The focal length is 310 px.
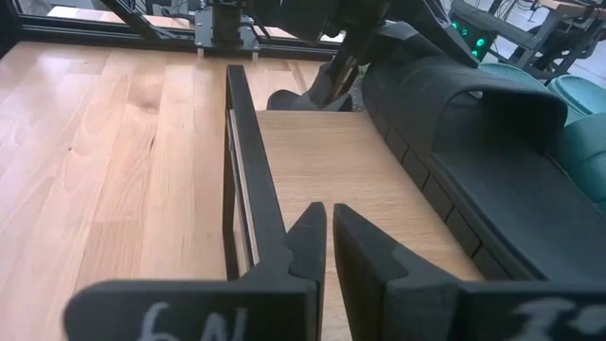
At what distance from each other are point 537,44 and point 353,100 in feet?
12.394

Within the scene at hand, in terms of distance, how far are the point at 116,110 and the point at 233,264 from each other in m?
0.302

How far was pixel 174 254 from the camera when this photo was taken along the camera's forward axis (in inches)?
11.32

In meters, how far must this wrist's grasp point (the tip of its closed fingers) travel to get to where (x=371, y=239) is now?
0.035

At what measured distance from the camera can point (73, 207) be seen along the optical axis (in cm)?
30.5

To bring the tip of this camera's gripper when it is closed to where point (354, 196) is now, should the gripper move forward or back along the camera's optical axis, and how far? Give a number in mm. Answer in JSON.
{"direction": "forward", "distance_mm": 68}

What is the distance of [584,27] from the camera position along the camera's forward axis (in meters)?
3.108

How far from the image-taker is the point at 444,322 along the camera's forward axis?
0.039 metres

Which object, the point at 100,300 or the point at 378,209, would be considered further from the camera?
the point at 378,209

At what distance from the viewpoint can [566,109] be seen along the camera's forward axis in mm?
185

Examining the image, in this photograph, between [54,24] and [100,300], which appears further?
[54,24]

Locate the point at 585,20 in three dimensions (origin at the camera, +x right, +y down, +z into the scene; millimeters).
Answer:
(2819, -1491, 3062)

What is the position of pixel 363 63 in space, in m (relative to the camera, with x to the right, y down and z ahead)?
(0.048, -0.084, 0.246)

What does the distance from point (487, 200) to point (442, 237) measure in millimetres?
30

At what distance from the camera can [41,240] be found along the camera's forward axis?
10.79 inches

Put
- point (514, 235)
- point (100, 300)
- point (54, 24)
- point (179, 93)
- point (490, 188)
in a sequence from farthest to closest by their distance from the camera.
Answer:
point (54, 24) > point (179, 93) > point (490, 188) > point (514, 235) > point (100, 300)

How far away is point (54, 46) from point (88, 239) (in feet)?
1.455

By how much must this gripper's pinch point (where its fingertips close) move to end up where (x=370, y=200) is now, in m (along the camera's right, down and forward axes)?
(0.028, -0.001, 0.068)

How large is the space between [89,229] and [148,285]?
31.8cm

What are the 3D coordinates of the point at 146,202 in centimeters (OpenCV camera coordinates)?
(-16.6, 3.4, 32.6)

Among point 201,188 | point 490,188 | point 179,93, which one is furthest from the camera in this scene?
point 179,93

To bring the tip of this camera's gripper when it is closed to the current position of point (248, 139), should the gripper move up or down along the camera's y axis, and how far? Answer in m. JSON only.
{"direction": "up", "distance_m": 0.033}

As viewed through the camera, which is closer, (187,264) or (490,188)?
(490,188)

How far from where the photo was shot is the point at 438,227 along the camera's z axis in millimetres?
170

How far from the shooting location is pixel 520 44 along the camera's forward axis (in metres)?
3.159

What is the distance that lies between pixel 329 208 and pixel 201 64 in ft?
1.689

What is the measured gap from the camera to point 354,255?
0.255 ft
